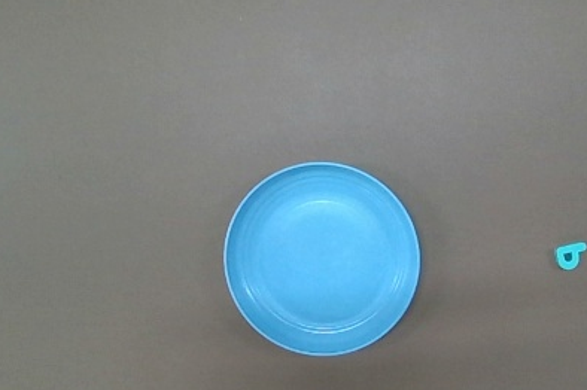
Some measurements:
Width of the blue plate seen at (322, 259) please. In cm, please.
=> 19.7 cm.
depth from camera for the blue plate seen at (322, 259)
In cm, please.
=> 59.8 cm.
